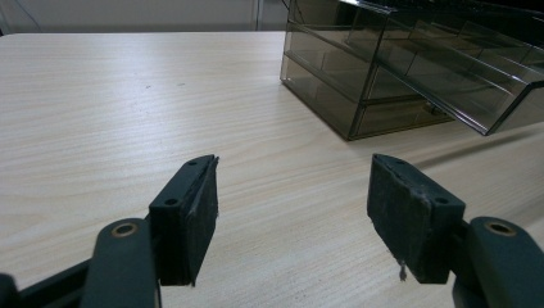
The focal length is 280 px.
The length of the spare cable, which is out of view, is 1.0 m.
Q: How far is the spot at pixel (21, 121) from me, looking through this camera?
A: Relative to the camera, the spot at pixel (21, 121) sits at a depth of 21.5 centimetres.
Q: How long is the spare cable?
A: The spare cable is 1.0 m long.
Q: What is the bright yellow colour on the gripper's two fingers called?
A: The fingers are black, not yellow.
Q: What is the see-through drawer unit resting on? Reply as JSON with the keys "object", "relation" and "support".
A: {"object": "drawer unit", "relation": "on", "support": "table"}
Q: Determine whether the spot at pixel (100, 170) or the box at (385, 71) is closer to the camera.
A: Looking at the spot at pixel (100, 170) and the box at (385, 71), what sits nearer the lens is the spot at pixel (100, 170).
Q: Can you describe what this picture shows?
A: Two dark gripper fingers are held apart over a pale, wood-grained surface, with a smoky transparent piece of storage behind them.
